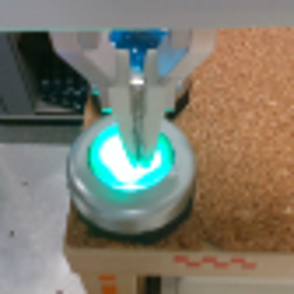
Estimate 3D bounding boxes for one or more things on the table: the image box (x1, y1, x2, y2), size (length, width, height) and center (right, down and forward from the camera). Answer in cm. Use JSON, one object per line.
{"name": "round silver push light", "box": [66, 116, 196, 238], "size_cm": [6.4, 5.5, 4.1], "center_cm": [-0.7, 1.9, 19.7]}

